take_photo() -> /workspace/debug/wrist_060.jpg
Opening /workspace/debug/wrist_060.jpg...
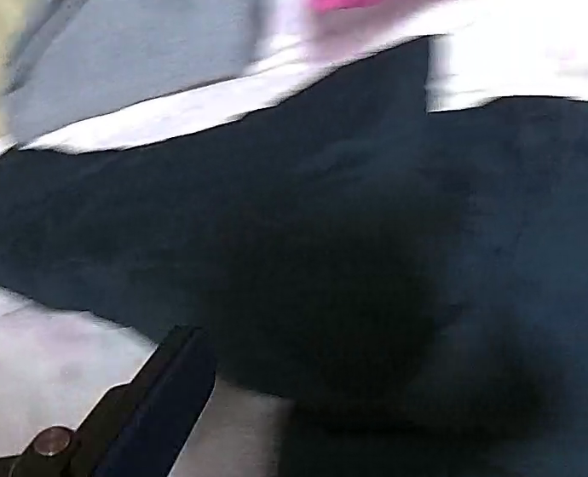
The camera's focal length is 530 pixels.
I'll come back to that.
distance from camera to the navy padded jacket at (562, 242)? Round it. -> 0.21m
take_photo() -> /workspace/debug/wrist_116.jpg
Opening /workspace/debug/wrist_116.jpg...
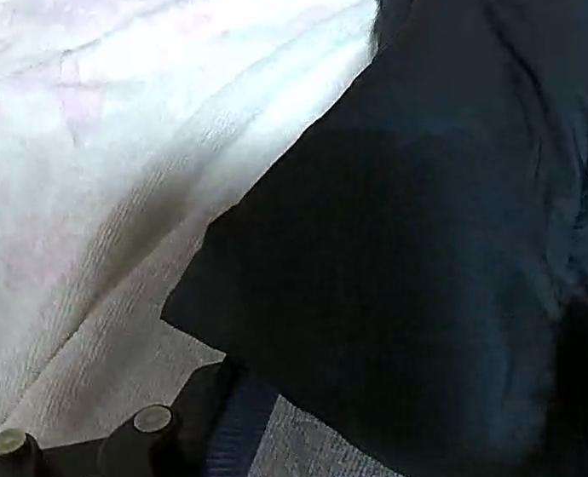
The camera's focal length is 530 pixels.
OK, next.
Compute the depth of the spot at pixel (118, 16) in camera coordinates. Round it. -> 0.29m
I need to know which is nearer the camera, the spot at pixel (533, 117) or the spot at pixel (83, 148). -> the spot at pixel (533, 117)
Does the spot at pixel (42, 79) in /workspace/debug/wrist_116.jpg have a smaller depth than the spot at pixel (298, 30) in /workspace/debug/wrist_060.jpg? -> yes
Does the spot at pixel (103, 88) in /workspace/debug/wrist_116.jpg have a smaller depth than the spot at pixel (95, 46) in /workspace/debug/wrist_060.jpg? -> yes
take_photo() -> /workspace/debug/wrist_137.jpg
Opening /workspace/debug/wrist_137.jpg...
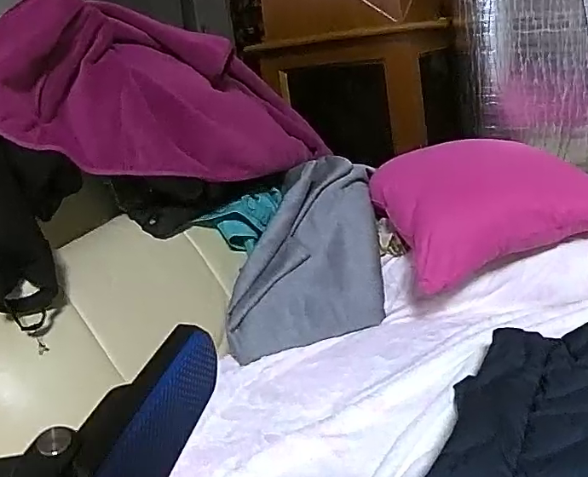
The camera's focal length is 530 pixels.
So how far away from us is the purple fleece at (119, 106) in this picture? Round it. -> 0.75m
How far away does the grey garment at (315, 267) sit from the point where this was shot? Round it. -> 0.88m
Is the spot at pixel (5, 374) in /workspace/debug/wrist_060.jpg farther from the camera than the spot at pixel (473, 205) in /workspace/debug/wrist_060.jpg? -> yes
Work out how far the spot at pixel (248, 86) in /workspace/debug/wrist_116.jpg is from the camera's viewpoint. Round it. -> 0.23m
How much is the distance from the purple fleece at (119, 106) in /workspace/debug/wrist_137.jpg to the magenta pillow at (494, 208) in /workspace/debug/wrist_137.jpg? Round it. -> 0.60m
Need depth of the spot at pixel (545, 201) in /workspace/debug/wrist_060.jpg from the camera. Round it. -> 0.23m
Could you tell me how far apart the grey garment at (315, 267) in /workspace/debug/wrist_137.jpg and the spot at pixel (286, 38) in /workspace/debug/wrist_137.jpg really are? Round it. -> 0.62m
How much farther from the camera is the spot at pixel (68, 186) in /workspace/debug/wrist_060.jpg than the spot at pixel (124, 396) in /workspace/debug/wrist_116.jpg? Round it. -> 0.16m
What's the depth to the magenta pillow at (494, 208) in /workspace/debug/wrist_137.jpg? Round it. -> 0.76m
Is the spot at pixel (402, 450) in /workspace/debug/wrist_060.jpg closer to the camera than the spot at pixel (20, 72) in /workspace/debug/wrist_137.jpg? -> yes
